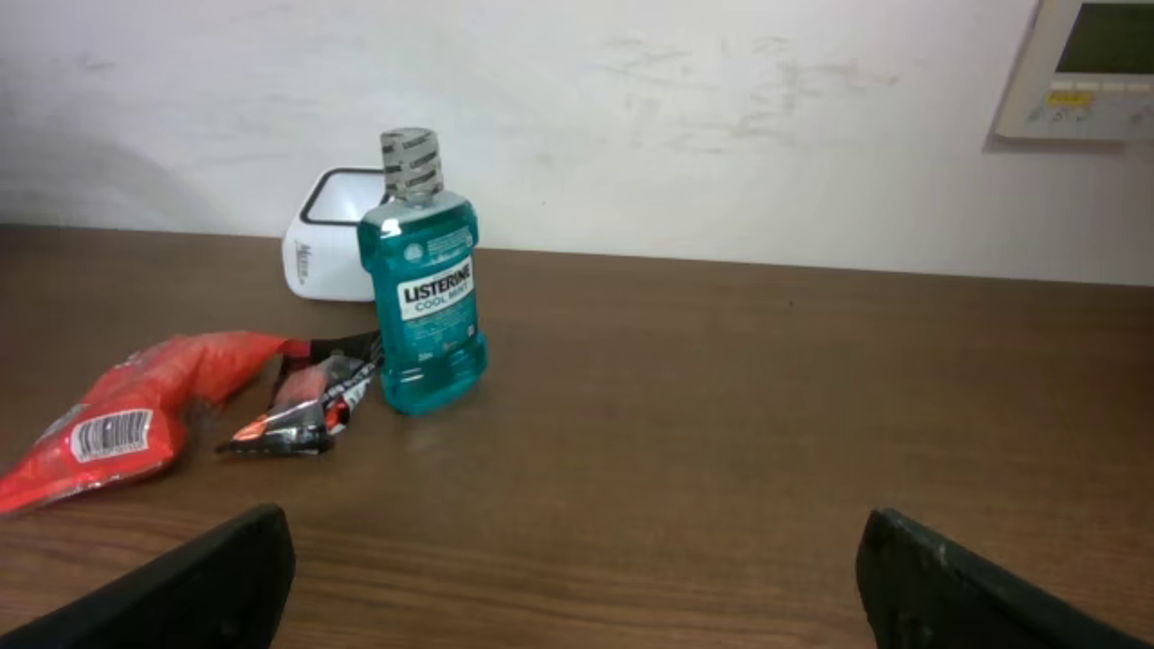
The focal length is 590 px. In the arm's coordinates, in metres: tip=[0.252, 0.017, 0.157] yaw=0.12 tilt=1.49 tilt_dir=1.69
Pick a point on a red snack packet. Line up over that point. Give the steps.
Red snack packet: at (118, 438)
Spot straight below the gripper: below the picture
Gap right in the picture ≈ -0.228 m
Gap up in the picture ≈ 0.157 m
Picture right, in the arm's axes = (cos(yaw), sin(yaw)) = (cos(0.12), sin(0.12)) = (0.993, 0.120)
Picture up, in the arm's axes = (-sin(yaw), cos(yaw)) = (-0.120, 0.993)
Move = gap right × picture right + gap up × picture up = -0.228 × (0.993, 0.120) + 0.157 × (-0.120, 0.993) = (-0.245, 0.129) m
Target = tip + move = (0.252, 0.017) + (-0.245, 0.129) = (0.007, 0.146) m
Distance to move = √((-0.245)² + 0.129²) = 0.277 m
Lined up already (within 0.02 m)? 0.277 ≥ 0.02, so no
